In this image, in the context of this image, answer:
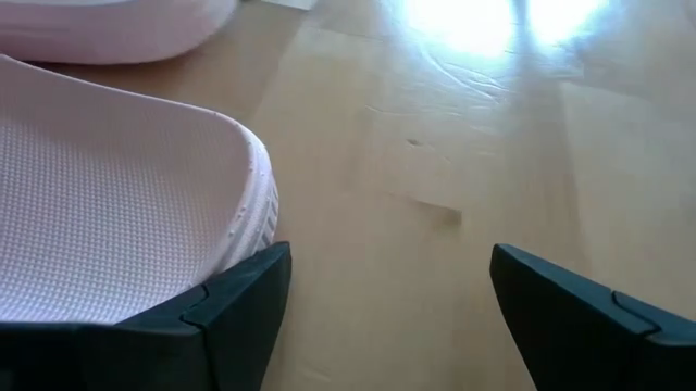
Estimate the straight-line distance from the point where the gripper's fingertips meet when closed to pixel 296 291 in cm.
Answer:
3.0

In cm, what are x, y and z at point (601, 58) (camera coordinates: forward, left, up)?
(20.1, -14.5, 8.2)

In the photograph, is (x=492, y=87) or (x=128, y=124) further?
(x=492, y=87)

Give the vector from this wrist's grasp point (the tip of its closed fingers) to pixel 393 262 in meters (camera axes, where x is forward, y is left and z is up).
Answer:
(0.013, -0.004, -0.003)

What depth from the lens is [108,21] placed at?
0.14 meters

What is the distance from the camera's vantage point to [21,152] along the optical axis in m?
0.12

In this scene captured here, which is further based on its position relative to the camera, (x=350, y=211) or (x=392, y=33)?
(x=392, y=33)

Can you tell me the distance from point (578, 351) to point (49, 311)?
0.14 m

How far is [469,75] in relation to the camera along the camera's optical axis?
183 millimetres

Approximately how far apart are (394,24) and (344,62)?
0.05 m

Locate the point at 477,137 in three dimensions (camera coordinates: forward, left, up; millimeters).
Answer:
(159, -57, 28)

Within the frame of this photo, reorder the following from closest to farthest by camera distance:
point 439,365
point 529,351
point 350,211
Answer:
point 529,351 → point 439,365 → point 350,211

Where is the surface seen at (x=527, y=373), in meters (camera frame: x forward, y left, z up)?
(0.080, -0.041, -0.040)

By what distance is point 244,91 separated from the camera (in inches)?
6.43

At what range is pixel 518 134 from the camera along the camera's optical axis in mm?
162

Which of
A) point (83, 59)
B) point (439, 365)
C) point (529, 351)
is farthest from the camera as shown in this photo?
point (83, 59)

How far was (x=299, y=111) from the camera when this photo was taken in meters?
0.16

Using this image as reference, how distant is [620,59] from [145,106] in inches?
9.76

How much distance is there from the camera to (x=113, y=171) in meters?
0.12

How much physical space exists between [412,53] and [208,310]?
6.70 inches

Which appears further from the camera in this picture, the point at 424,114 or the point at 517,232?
the point at 424,114

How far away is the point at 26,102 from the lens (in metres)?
0.13

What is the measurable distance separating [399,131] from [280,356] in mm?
103

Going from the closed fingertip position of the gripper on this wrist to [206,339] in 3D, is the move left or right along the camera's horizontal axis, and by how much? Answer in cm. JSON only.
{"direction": "left", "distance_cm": 3.5}

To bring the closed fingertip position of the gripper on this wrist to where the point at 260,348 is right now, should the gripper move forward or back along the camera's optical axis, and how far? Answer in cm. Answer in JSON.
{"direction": "back", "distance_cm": 2.5}

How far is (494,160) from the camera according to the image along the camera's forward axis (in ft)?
0.50

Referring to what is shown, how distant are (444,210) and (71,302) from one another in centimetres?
12.7
